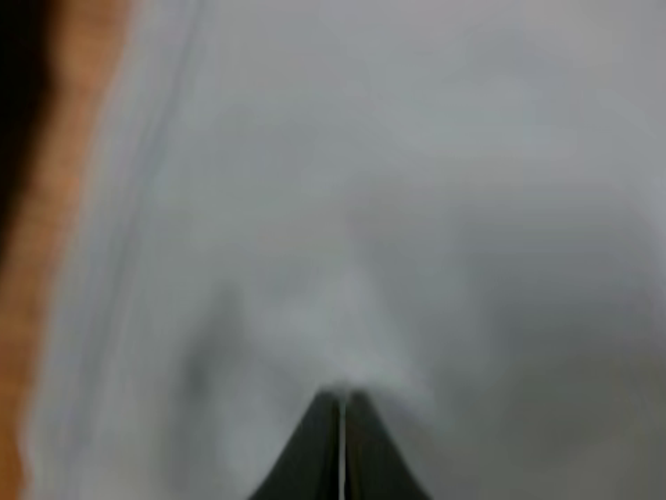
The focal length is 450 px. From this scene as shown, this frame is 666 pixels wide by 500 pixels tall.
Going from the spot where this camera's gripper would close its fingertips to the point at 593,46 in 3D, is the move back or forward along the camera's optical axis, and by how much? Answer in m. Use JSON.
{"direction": "forward", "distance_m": 0.018}

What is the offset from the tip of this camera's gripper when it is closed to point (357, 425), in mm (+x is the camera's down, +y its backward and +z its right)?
(-4, 19, 2)

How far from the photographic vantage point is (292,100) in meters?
0.112

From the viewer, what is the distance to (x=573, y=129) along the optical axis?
112mm

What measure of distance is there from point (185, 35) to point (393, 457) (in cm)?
10.6

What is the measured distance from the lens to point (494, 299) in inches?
4.42

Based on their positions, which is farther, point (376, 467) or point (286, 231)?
point (286, 231)

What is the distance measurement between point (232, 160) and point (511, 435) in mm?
97

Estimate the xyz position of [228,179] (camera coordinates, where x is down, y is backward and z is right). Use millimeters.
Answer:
(-17, -111, -25)

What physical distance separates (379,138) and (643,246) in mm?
72

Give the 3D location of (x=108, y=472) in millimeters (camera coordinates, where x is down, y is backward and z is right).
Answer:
(53, -108, -53)

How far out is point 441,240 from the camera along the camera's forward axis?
113mm

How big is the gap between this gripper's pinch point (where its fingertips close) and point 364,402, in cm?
1.7

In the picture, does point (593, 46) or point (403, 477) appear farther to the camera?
point (593, 46)

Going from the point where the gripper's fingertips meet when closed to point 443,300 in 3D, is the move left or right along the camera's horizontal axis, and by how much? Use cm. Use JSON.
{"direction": "right", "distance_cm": 2.6}

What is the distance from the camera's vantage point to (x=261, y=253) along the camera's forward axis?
0.365ft

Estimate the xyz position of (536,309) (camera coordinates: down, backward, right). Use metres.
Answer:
(0.015, -0.112, 0.051)

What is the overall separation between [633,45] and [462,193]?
0.059 m

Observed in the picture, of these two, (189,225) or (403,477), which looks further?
(189,225)

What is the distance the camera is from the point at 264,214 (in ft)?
0.365

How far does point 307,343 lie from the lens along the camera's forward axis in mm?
111

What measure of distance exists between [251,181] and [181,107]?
25 mm

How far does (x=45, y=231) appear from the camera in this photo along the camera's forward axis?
0.361 ft

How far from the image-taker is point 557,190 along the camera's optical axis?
0.111 metres

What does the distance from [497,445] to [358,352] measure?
42mm
